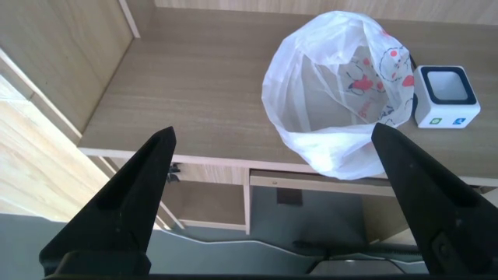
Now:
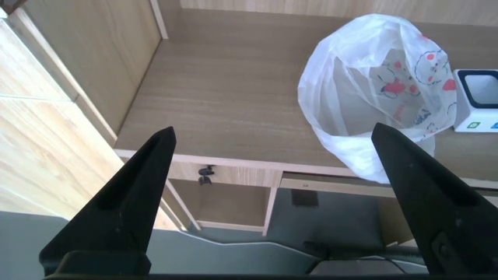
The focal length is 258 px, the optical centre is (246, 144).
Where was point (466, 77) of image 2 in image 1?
[429, 73]
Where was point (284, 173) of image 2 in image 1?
[251, 170]
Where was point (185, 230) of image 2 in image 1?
[169, 229]
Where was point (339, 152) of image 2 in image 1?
[298, 149]
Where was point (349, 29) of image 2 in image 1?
[314, 26]
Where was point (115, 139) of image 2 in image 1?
[80, 138]
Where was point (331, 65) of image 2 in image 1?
[298, 63]
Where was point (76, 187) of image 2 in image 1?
[51, 186]
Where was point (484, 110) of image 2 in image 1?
[444, 106]
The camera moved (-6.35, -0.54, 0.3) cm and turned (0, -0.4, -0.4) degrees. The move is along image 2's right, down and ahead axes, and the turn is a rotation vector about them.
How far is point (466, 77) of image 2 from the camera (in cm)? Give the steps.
Same point in image 1: (429, 73)
Lens distortion: too large to triangulate
Depth ≈ 48.1 cm
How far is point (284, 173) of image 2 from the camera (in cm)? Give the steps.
Same point in image 1: (251, 170)
Lens distortion: small
Corrected for the turn = (251, 170) rotated by (0, 0.4, 0.4) degrees = (253, 170)
Disparity in x = 253 - 284 = -31 px
Pixels from centre = 253 - 246 = 7 px
Depth = (focal length * move right - pixels from centre * move ahead) / disparity = (258 * (-6.35) - 7 * 0.3) / (-31) = (-1638.3 - 2.1) / (-31) = -1640.4 / (-31) = 52.9 cm
